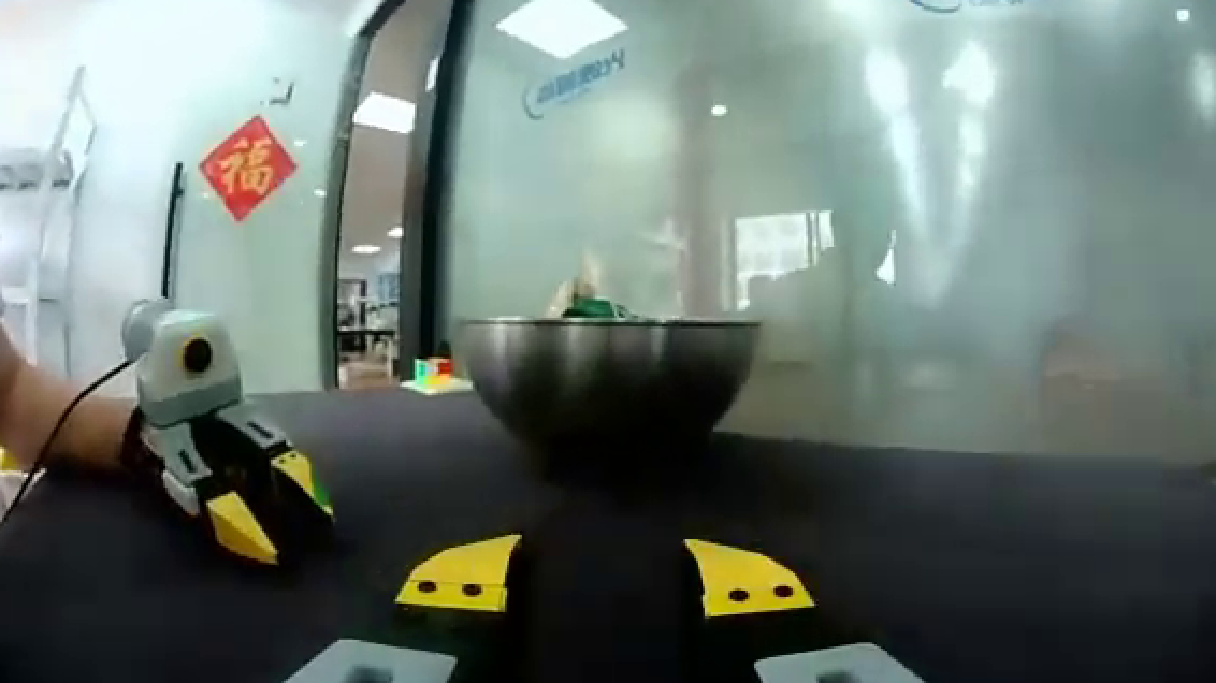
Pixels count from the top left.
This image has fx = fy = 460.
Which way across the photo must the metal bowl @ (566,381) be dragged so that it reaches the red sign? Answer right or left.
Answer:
Left
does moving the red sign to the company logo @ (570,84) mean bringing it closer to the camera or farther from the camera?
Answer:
Closer
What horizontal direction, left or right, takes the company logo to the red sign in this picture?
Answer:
Left
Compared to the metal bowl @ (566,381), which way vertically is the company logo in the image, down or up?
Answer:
Up
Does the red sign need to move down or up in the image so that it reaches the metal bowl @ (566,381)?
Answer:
Down
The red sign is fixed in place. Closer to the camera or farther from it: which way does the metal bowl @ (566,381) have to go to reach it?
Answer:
Farther
